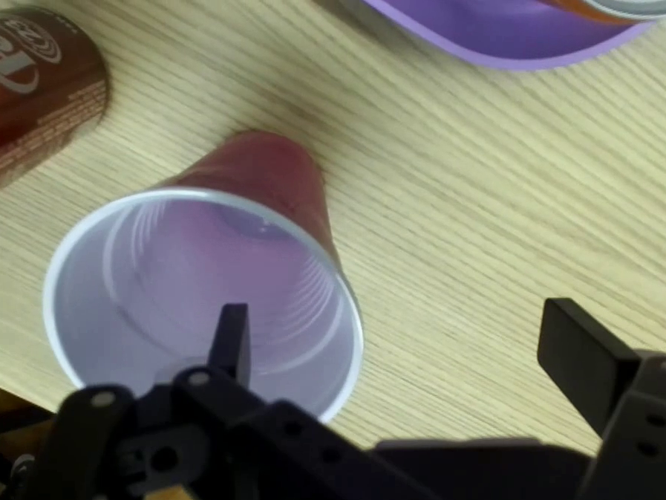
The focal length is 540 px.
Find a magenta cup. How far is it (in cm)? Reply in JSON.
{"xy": [214, 240], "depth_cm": 24.8}
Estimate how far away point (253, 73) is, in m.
0.23
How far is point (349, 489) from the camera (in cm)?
7.5
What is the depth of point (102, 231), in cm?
15.4
